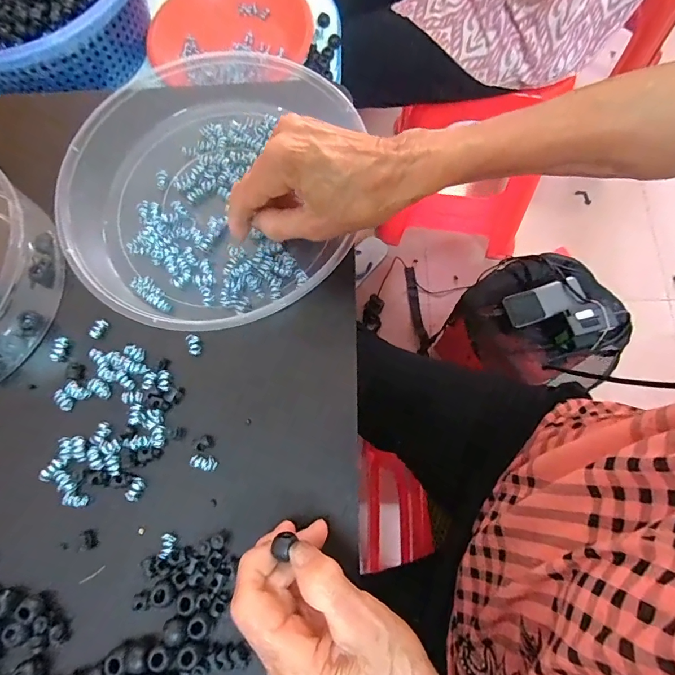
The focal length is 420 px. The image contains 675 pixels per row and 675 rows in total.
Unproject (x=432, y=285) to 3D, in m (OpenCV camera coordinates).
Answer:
(0.254, -0.139, 1.135)

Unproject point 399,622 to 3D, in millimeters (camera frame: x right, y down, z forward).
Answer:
(33, 150, 223)

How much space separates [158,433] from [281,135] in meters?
0.211

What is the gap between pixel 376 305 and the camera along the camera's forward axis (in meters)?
1.059

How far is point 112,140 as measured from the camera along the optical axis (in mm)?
363

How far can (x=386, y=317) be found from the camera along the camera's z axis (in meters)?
1.149

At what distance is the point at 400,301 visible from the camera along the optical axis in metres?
1.146

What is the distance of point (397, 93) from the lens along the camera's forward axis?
66.2cm

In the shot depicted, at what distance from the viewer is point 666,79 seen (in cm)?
24.8

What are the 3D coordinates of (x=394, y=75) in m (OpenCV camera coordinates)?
(0.084, -0.384, 0.620)

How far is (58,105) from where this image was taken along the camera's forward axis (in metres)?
0.402

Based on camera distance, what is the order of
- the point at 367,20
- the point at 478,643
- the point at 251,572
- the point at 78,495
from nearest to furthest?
1. the point at 251,572
2. the point at 78,495
3. the point at 478,643
4. the point at 367,20

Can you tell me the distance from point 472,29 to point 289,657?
75.7 cm

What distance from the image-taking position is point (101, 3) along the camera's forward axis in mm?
437

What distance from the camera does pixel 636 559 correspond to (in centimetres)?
21.4

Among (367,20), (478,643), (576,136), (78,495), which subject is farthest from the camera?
(367,20)

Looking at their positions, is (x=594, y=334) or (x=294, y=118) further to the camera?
(x=594, y=334)

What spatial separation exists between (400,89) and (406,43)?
58 millimetres

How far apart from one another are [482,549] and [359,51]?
64.8cm

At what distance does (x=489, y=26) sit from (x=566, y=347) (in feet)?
1.622

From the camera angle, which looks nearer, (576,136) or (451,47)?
(576,136)

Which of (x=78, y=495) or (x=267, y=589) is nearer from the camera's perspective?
(x=267, y=589)

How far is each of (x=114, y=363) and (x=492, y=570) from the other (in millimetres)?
349
